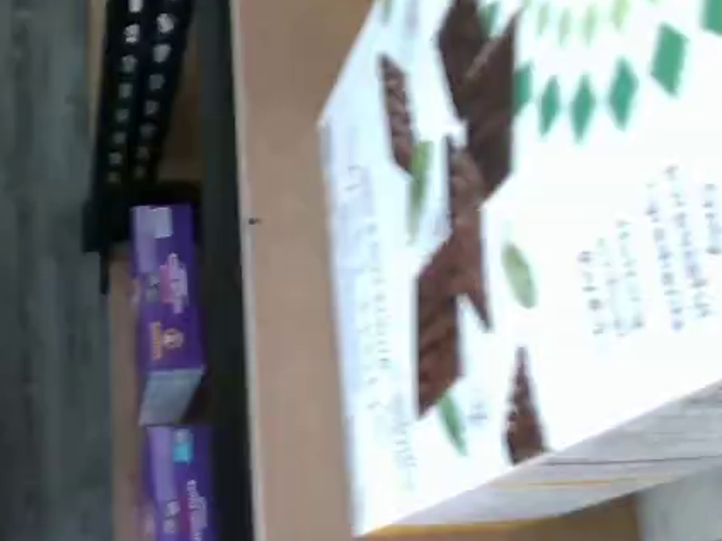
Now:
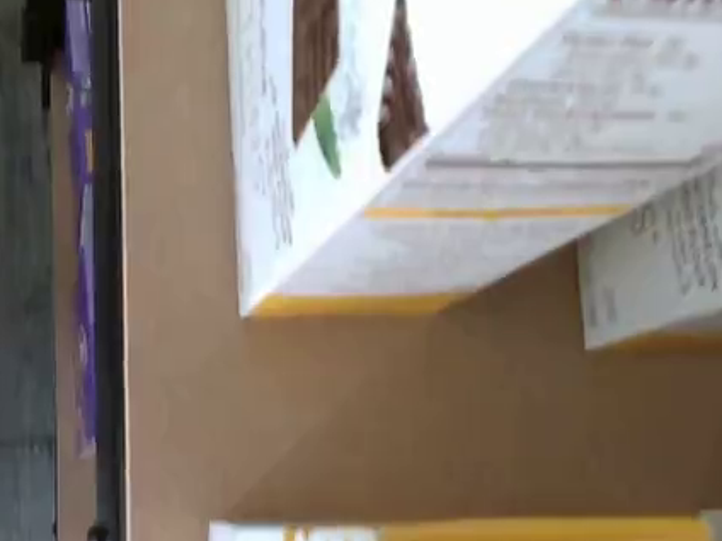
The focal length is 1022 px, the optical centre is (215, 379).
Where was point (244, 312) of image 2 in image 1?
[358, 533]
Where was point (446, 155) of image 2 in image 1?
[559, 460]
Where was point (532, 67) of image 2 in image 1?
[633, 426]
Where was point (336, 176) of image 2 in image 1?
[462, 455]
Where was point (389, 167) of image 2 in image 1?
[514, 463]
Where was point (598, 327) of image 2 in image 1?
[656, 539]
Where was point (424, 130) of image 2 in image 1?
[547, 449]
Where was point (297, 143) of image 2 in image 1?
[419, 419]
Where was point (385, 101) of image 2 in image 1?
[511, 418]
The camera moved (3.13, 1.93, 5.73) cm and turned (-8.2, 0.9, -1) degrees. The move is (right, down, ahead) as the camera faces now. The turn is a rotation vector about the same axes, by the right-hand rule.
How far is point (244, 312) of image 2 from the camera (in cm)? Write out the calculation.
Match in image 1: (358, 533)
Lens distortion: small
Corrected for the turn = (358, 533) rotated by (8.2, -0.9, 1) degrees = (339, 388)
Disparity in x = 339 - 244 = 95 px
Pixels from centre = 339 - 215 = 124 px
Depth = (focal length · move right - pixels from centre · move ahead) / disparity = (1022 · 3.13 - 124 · 5.73) / 95 = (3198.86 - 710.52) / 95 = 2488.34 / 95 = 26.2 cm
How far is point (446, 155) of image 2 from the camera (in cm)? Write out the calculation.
Match in image 1: (559, 460)
Lens distortion: small
Corrected for the turn = (559, 460) rotated by (8.2, -0.9, 1) degrees = (541, 319)
Disparity in y = 319 - 155 = 164 px
Pixels from centre = 319 - 379 = -60 px
Depth = (focal length · move down - pixels from centre · move ahead) / disparity = (1022 · 1.93 - (-60) · 5.73) / 164 = (1972.46 - (-343.8)) / 164 = 2316.26 / 164 = 14.1 cm
